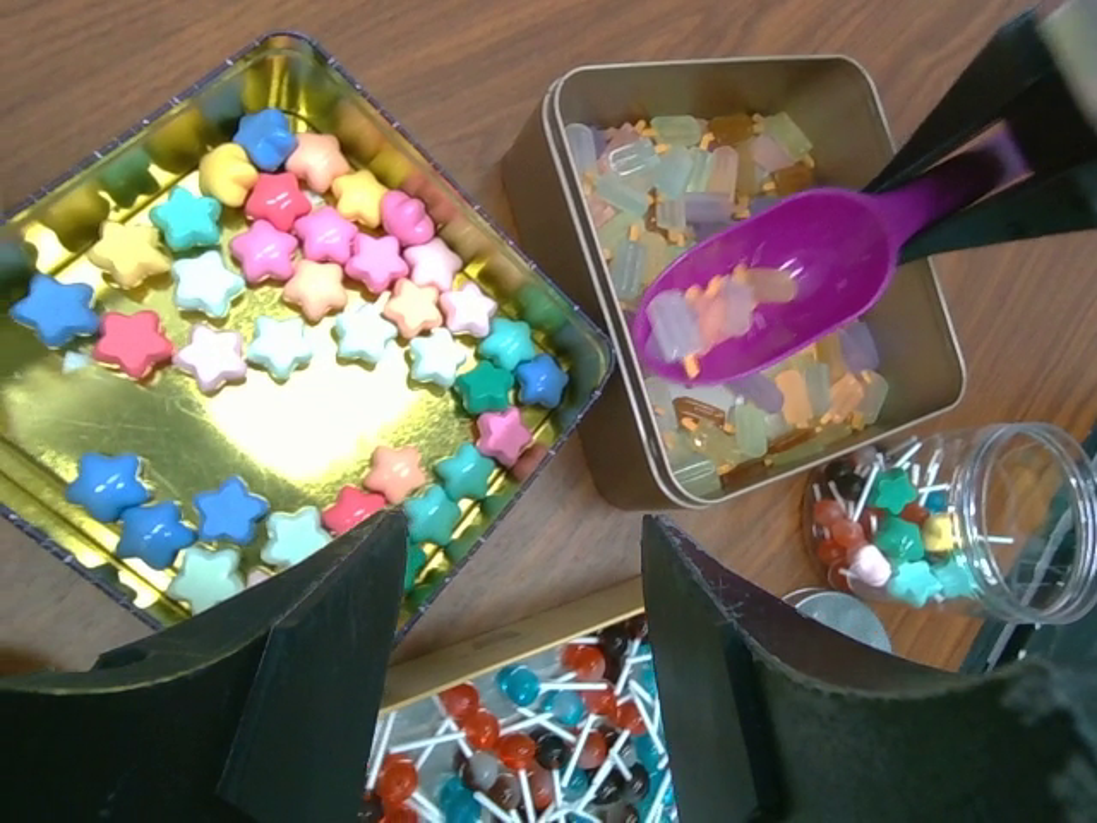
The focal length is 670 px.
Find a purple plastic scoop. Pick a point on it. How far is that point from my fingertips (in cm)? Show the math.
Where the fingertips would meet: pixel (522, 527), depth ≈ 14.8 cm
Purple plastic scoop: pixel (835, 239), depth ≈ 29.0 cm
Forward = object depth − fingertip depth = 29.0 − 14.8 = 14.2 cm
Right of the fingertips ≈ 12.8 cm
Down from the fingertips ≈ -10.2 cm
Total distance = √(forward² + right² + down²) = √(14.2² + 12.8² + (-10.2)²) = 21.7 cm
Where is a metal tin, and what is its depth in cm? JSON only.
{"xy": [828, 93], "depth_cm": 34.4}
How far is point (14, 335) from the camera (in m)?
0.222
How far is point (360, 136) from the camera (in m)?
0.256
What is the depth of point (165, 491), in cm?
23.6
